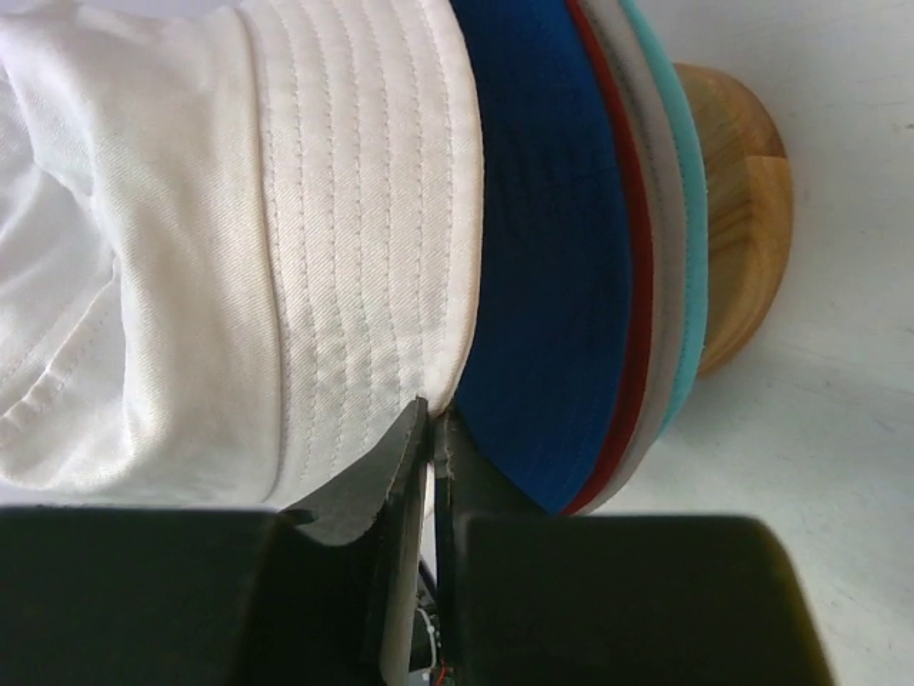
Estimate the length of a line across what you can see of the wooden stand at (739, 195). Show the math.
True span ≈ 10.8 cm
Endpoints: (730, 78), (750, 337)
Span in pixels = √((750 − 730)² + (337 − 78)²) = 260 px
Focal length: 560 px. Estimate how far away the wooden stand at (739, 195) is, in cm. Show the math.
Distance = focal length × true span ÷ span in pixels = 560 × 10.8 ÷ 260 = 23.3 cm
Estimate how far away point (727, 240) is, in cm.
22.8
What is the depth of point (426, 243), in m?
0.135
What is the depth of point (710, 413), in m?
0.262
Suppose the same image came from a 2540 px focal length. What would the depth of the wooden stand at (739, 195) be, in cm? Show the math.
Distance = focal length × true span ÷ span in pixels = 2540 × 10.8 ÷ 260 = 105.5 cm
